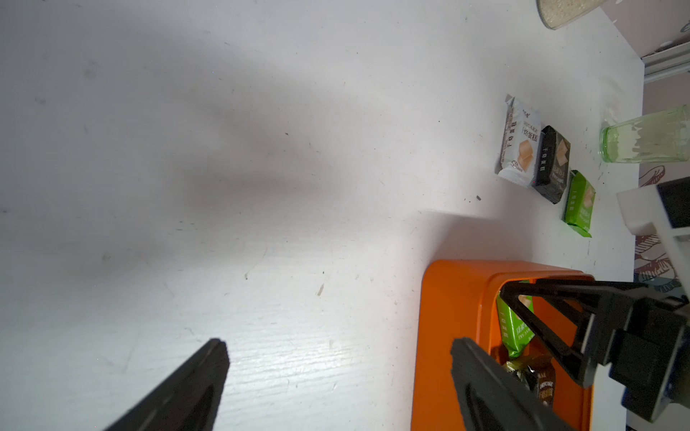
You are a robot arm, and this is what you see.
Input: What is the distance between the camera and the black packet at (550, 183)?
Output: Roughly 28.9 cm.
Input: To reach the white packet at (523, 123), how far do I go left or right, up or down, forward or back?
Output: 19.8 cm to the right, 4.9 cm up, 21.3 cm forward.
Input: Please say distance from gripper finger tip until the green packet at (580, 196).
Output: Roughly 41.0 cm.
Input: quick check: the black packet at (550, 183) left or right of the tool tip
Output: Right.
